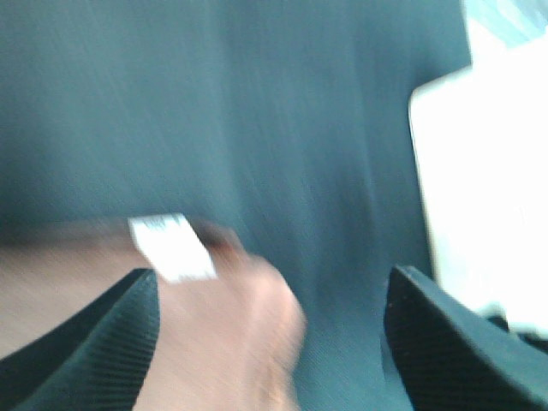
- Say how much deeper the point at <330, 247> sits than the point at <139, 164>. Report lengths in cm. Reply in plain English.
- With the point at <139, 164> set to zero depth, the point at <330, 247> sits at 9.3 centimeters.
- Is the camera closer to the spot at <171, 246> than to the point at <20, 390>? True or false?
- False.
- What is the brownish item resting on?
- A dark blue-green surface
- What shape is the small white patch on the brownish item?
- Roughly a four-sided rectangle
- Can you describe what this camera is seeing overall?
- It is a blurry close view of a dark blue-green surface, with a soft-looking brownish item at the lower left that has a small white patch on it. A large pale object sits at the right edge, and two dark gripper fingers reach in from the bottom corners.
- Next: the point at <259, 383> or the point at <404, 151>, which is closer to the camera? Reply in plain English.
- Between the point at <259, 383> and the point at <404, 151>, the one more in the foreground is the point at <259, 383>.
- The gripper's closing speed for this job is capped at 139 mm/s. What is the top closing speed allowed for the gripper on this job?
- The gripper's closing speed is capped at 139 mm/s.
